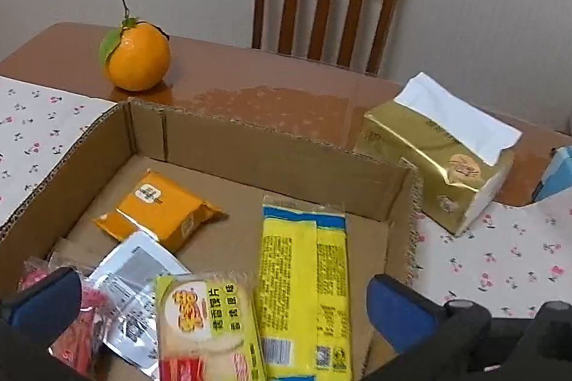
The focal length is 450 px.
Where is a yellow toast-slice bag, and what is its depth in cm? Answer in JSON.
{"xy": [211, 335], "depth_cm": 24.7}
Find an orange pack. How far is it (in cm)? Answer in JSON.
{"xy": [158, 207], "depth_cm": 32.5}
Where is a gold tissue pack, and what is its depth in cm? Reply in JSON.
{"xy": [438, 150], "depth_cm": 35.8}
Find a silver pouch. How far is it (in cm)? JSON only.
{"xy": [134, 287], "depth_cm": 28.0}
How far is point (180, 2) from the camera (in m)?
1.296
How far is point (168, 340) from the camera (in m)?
0.243
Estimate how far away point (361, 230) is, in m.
0.355
